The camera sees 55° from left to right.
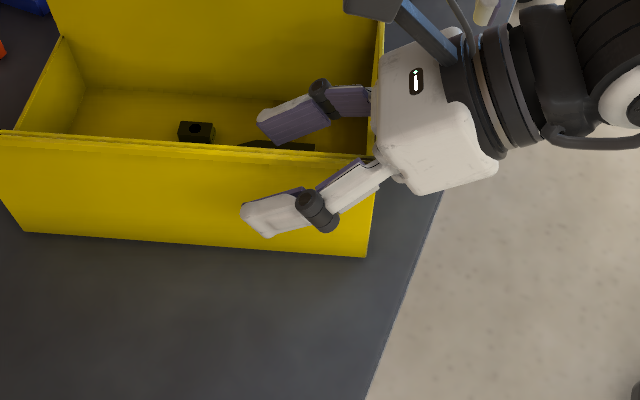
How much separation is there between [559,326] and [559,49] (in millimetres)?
784

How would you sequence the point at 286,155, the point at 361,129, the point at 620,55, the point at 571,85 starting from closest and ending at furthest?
1. the point at 620,55
2. the point at 571,85
3. the point at 286,155
4. the point at 361,129

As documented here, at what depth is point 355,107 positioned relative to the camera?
377mm

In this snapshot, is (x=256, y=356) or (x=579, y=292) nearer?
(x=256, y=356)

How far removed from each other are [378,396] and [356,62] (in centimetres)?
57.0

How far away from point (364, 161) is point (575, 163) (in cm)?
92.2

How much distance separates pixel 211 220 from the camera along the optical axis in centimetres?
44.2

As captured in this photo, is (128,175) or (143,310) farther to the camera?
(143,310)

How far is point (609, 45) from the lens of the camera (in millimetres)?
263

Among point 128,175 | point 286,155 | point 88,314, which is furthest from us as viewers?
point 88,314

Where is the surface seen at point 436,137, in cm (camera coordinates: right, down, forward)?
(5.7, -3.1, 29.8)

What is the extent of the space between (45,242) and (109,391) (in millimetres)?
137

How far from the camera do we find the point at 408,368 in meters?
0.93

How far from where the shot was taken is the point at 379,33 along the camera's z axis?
1.438 ft

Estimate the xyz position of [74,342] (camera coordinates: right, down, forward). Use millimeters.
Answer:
(-172, 100, 427)

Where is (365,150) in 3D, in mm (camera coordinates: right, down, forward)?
(39, -43, 524)

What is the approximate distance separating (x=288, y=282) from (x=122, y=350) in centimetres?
12.6

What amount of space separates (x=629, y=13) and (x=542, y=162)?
955mm

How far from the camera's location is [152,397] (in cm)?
40.6

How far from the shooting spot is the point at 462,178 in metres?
0.32

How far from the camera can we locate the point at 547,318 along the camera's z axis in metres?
0.98

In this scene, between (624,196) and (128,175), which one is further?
(624,196)

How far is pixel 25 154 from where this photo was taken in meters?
0.40
